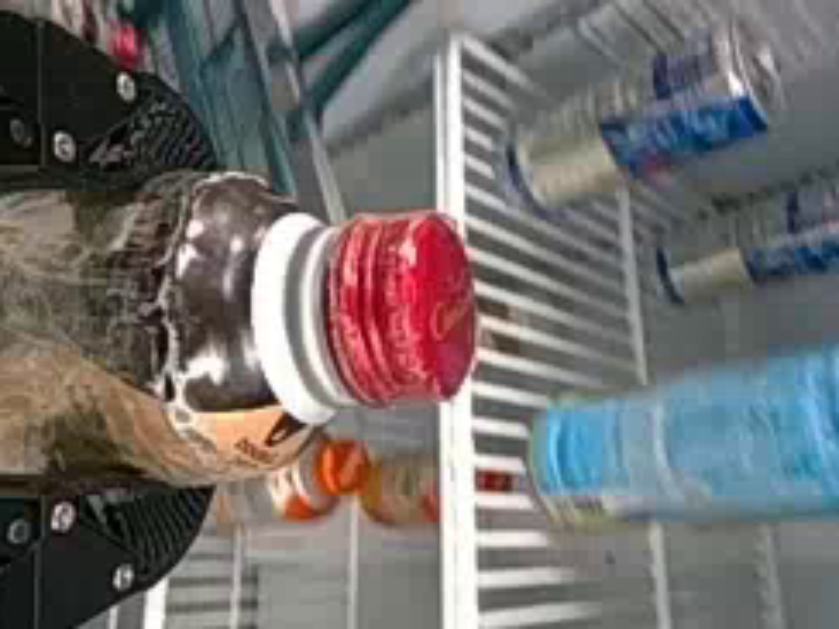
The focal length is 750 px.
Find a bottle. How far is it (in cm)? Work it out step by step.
Location: (816, 431)
Edges: (808, 353), (815, 515)
Size in pixels = √((815 - 808)² + (515 - 353)²) = 162 px
True size ≈ 6.2 cm
Distance = focal length · true size / size in pixels = 750 · 6.2 / 162 = 28.7 cm
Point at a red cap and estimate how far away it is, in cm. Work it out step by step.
Location: (404, 300)
Edges: (396, 219), (408, 401)
Size in pixels = √((408 - 396)² + (401 - 219)²) = 182 px
True size ≈ 3.0 cm
Distance = focal length · true size / size in pixels = 750 · 3.0 / 182 = 12.4 cm
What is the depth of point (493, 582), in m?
0.33
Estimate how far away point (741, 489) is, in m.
0.29
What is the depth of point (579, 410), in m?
0.35
